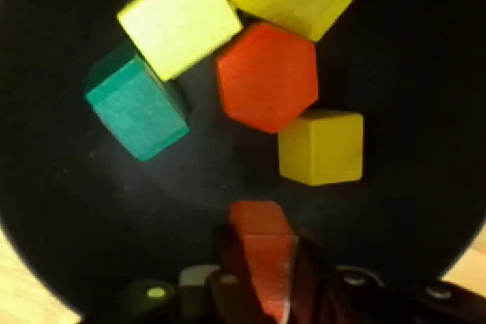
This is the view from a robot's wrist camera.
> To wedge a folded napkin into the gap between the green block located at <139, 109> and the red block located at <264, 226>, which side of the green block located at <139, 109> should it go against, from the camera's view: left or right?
right
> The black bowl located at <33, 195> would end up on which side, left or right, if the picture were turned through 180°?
right
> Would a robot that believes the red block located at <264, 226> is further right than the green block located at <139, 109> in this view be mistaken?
no
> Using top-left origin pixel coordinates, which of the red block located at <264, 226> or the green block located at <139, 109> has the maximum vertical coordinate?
the red block
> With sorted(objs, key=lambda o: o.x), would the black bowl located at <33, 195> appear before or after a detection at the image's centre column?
before
